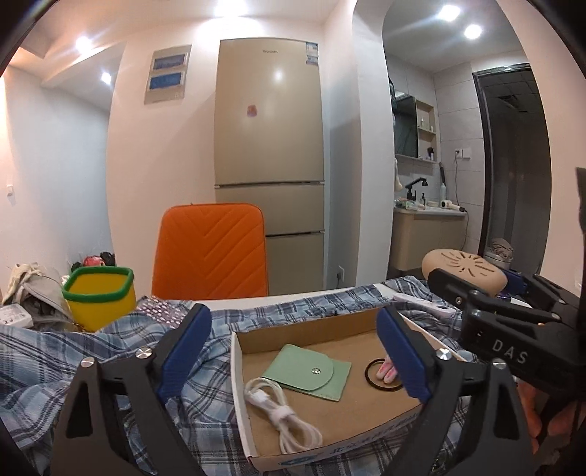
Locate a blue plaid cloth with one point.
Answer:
[66,346]

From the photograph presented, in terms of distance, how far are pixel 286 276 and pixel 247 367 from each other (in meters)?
0.88

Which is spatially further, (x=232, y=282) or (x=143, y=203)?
(x=143, y=203)

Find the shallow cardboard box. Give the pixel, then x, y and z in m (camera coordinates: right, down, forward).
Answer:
(366, 411), at (0.079, 0.177, 0.181)

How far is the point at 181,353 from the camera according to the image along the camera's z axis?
0.08 metres

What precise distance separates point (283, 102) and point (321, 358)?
1055 millimetres

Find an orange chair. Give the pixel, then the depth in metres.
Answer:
(211,250), 0.606 metres

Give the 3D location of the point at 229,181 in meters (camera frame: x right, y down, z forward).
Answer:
(-0.280, -0.286, 0.962)

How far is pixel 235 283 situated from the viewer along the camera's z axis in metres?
0.59

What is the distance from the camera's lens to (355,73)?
1.03m

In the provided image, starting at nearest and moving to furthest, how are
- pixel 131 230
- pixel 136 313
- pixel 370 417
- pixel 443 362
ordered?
pixel 443 362
pixel 370 417
pixel 136 313
pixel 131 230

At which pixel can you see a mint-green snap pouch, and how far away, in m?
(311,373), 0.239 m

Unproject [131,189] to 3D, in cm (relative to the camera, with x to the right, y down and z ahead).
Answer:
(-114.6, -39.3, 127.8)

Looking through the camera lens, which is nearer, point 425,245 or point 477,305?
point 477,305

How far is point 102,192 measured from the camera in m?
2.31

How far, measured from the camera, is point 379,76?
1038mm

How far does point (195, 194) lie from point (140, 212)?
44.6 cm

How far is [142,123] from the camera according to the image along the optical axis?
46.02 inches

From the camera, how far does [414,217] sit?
129.0 cm

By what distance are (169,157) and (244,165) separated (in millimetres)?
750

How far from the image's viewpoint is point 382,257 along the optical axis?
1340 mm

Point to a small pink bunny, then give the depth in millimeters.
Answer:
(384, 374), 223 millimeters

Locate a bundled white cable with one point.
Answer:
(281, 415)
